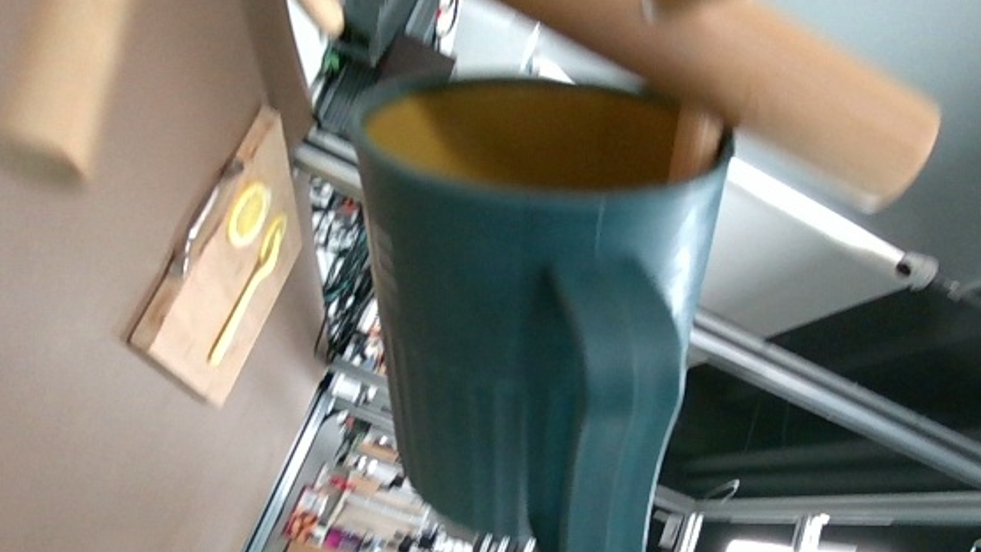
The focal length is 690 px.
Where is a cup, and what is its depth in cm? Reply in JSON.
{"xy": [539, 249], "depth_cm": 13.6}
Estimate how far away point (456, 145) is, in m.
0.173
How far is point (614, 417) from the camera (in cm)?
14.0
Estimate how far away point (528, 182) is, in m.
0.180
